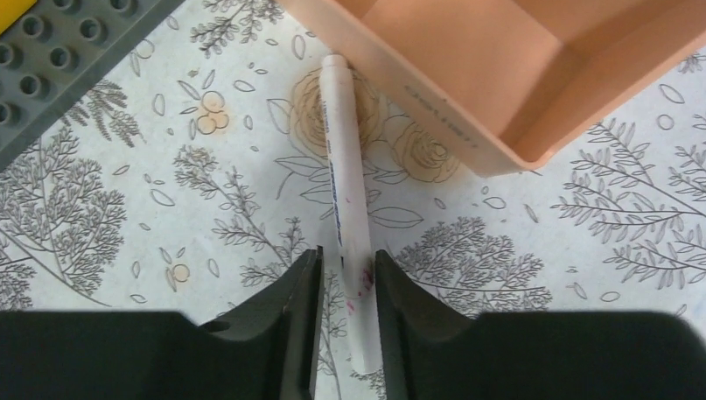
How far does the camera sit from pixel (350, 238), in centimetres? It's about 14.3 centimetres away.
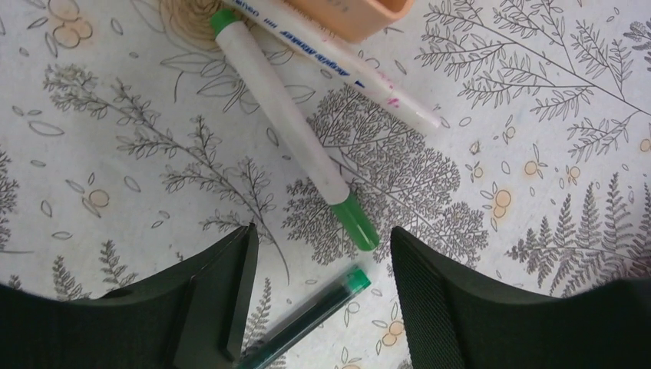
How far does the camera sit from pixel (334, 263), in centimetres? It's about 16.9 centimetres away.
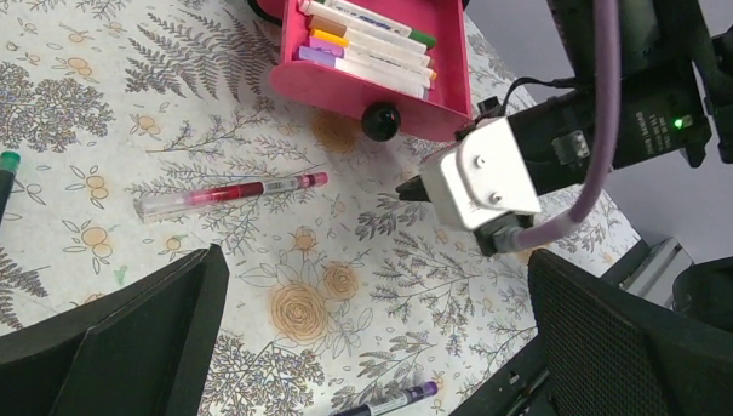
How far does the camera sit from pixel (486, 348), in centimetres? It's about 40.7 centimetres away.
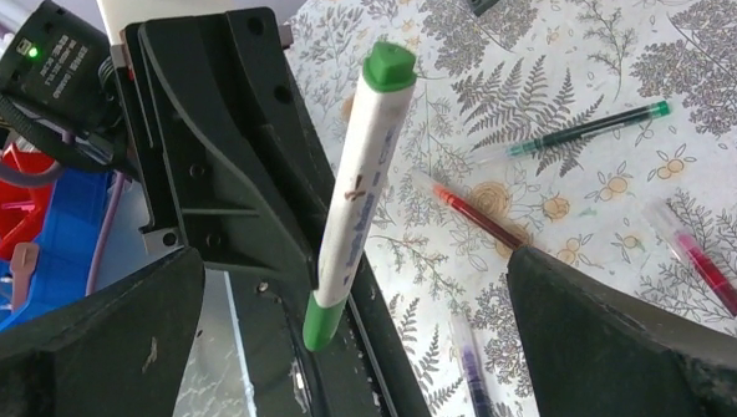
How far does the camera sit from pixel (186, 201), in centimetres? It's about 21.6 centimetres away.
